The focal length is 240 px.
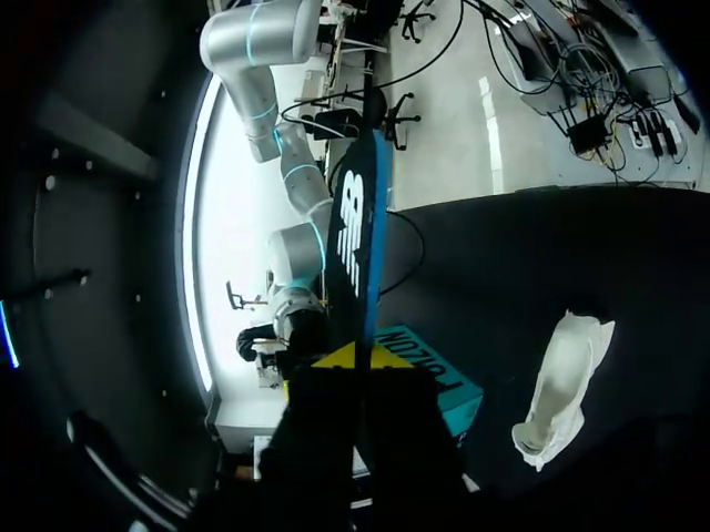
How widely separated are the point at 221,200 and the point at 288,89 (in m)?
1.920

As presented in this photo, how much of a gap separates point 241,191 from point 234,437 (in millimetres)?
3678

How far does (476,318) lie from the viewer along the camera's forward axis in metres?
0.459

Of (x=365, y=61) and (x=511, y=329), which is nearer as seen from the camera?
(x=511, y=329)

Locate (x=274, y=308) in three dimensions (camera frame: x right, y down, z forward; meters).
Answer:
(-0.151, 0.084, 0.390)

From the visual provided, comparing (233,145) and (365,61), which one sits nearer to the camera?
(233,145)

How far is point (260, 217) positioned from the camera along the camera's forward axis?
9.368ft

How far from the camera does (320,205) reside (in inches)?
17.59

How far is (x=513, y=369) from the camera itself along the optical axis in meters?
0.341

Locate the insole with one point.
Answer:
[361,249]

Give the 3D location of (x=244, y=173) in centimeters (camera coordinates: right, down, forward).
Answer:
(-153.9, -117.7, 270.7)

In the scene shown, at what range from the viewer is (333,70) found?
239.5 cm

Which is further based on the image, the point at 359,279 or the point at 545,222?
the point at 545,222

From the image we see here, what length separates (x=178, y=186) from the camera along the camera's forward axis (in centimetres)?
221.4

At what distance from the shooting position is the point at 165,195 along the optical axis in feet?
7.149

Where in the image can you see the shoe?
(560, 388)

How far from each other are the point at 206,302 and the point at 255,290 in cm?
80.4

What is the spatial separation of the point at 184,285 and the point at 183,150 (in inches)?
70.74

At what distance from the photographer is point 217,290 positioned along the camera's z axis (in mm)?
2826
